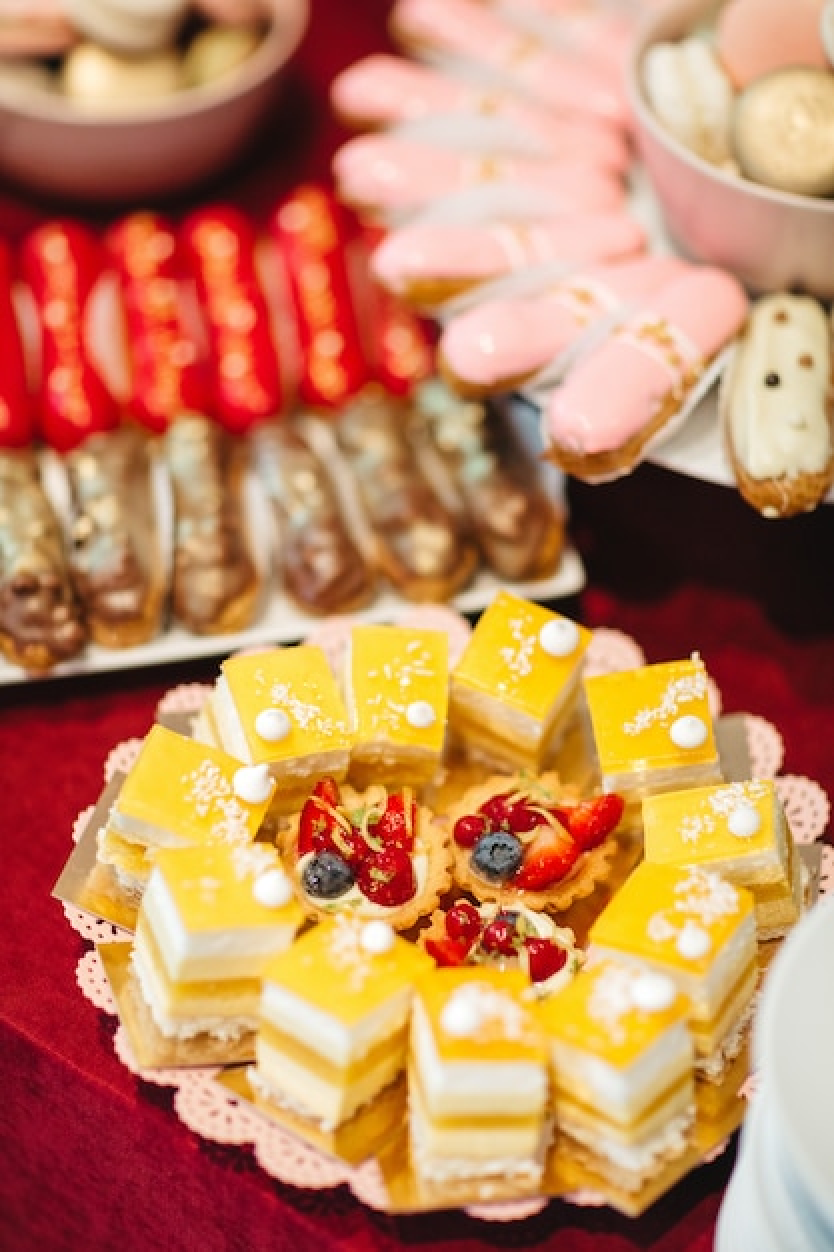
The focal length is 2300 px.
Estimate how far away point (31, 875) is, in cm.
84.2
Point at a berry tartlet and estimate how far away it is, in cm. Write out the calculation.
Location: (531, 841)
Opposite edges: (451, 841), (613, 841)
Span in pixels = 613 − 451 = 162 px
True span ≈ 5.5 cm
Distance = focal length × true span ÷ span in pixels = 2300 × 5.5 ÷ 162 = 78.1 cm
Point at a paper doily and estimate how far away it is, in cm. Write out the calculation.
Location: (269, 1135)
Opposite edges: (149, 1081), (797, 775)
Span in pixels = √((797 − 149)² + (1081 − 775)²) = 717 px
True span ≈ 22.9 cm
Distance = focal length × true span ÷ span in pixels = 2300 × 22.9 ÷ 717 = 73.5 cm
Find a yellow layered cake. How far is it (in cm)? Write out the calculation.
Location: (621, 1071)
Opposite edges: (609, 961), (637, 1189)
Span in pixels = √((637 − 609)² + (1189 − 961)²) = 230 px
True span ≈ 7.1 cm
Distance = focal length × true span ÷ span in pixels = 2300 × 7.1 ÷ 230 = 71.0 cm
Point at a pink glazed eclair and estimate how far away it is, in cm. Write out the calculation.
Location: (463, 101)
Opposite edges: (335, 81), (627, 145)
Span in pixels = √((627 − 335)² + (145 − 81)²) = 299 px
True span ≈ 13.3 cm
Distance = focal length × true span ÷ span in pixels = 2300 × 13.3 ÷ 299 = 102.3 cm
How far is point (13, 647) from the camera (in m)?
0.888
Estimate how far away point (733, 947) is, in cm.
72.9
